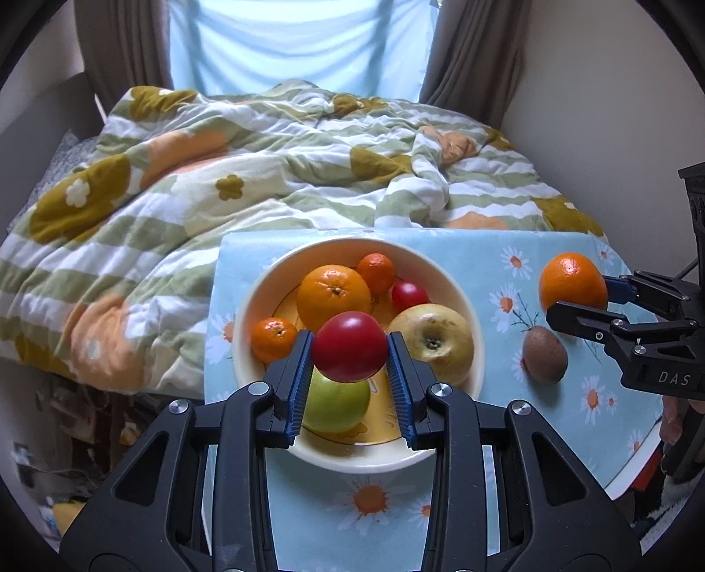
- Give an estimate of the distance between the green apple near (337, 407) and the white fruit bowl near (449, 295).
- 15 centimeters
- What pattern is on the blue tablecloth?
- White daisies with orange centres
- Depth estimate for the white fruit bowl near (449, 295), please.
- 24 centimeters
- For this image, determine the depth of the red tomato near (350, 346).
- 10 centimeters
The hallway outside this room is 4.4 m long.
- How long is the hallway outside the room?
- The hallway is 4.4 m long.
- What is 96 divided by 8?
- 96 divided by 8 is 12.
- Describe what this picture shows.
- A black gripper holds a round red item above a pale dish of fruit on a table, while a second gripper at the right holds an orange fruit and a bed stands behind.
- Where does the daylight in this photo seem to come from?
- It seems to come from the bright curtained window at the back.
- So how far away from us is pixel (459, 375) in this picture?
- 17 centimeters
